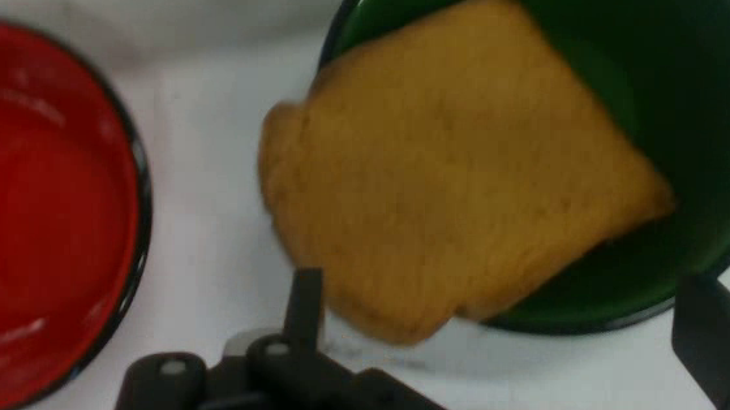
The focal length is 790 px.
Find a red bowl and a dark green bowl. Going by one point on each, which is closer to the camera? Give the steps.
Red bowl: pixel (47, 182), depth ≈ 35.6 cm
Dark green bowl: pixel (651, 11), depth ≈ 28.8 cm
Depths: 28.8 < 35.6
Closer to the camera: dark green bowl
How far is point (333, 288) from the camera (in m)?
0.24
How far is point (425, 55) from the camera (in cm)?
28.1
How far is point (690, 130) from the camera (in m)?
0.28
